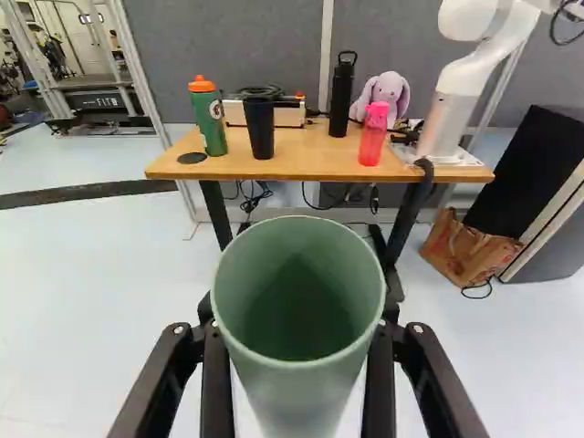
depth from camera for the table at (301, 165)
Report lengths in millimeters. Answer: 686 mm.
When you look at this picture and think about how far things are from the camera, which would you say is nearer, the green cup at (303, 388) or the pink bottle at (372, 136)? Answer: The green cup.
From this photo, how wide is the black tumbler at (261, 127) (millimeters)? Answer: 80 mm.
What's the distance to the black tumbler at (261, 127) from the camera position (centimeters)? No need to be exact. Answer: 65 cm.
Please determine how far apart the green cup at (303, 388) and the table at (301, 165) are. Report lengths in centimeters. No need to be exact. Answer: 66 cm.
